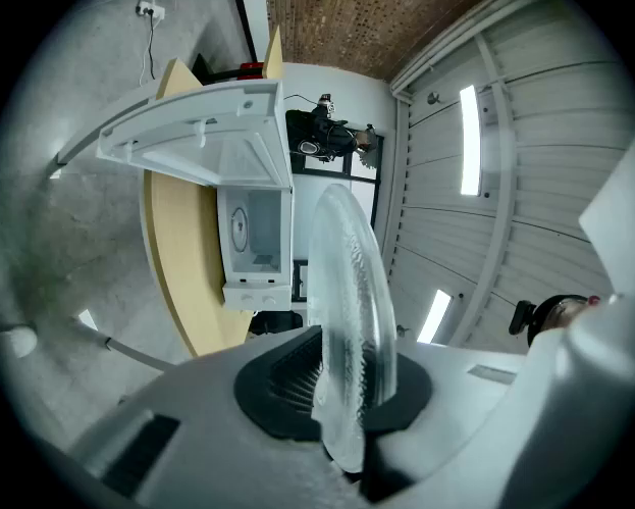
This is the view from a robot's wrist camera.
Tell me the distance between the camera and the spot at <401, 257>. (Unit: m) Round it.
Approx. 2.7 m
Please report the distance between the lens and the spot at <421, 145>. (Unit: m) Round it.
Approx. 2.0 m
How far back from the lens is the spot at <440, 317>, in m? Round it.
Approx. 1.3 m
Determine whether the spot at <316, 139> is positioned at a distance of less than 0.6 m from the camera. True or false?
False
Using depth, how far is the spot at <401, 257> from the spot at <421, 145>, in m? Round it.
Approx. 2.0 m
